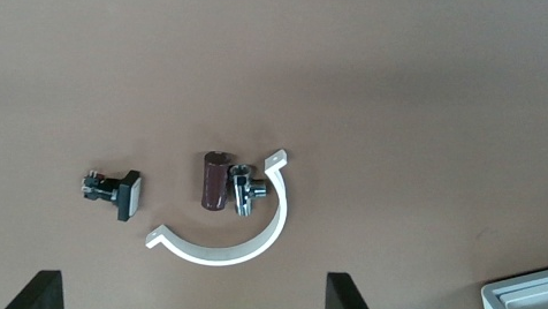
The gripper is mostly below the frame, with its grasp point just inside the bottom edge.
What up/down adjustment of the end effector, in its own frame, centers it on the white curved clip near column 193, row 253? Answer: down: 12.1 cm
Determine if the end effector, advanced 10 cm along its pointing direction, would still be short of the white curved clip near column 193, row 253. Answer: yep
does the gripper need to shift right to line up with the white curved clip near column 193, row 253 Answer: nope
